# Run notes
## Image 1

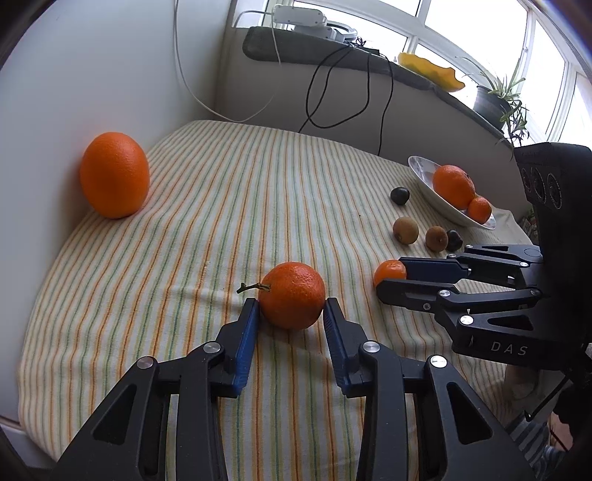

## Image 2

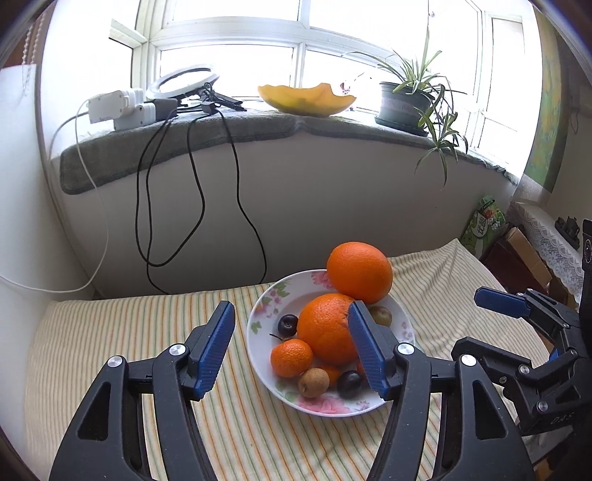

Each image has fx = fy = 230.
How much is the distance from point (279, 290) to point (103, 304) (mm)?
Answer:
252
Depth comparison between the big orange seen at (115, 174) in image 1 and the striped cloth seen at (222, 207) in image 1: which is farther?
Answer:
striped cloth
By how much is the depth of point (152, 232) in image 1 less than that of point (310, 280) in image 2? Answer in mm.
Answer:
130
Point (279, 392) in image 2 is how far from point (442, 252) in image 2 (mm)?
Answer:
397
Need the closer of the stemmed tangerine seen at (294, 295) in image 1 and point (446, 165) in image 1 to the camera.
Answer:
stemmed tangerine seen at (294, 295) in image 1
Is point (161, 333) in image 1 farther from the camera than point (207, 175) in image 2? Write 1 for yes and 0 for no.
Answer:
0
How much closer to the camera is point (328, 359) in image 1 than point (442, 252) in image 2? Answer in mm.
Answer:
269
